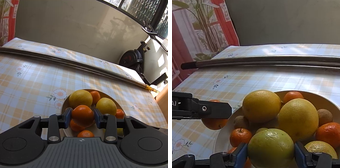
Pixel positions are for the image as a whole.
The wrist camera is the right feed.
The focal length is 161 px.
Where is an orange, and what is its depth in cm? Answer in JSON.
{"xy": [214, 124], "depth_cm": 17.5}
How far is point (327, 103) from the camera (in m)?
0.244
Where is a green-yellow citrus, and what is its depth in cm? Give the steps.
Pixel: (271, 149)
Edges: (247, 149), (294, 149)
Apparent size = 294 - 247 = 47 px
True size: about 3.7 cm
Depth = focal length * true size / apparent size = 161 * 3.7 / 47 = 12.7 cm
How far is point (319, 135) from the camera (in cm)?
19.7
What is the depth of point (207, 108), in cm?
15.1
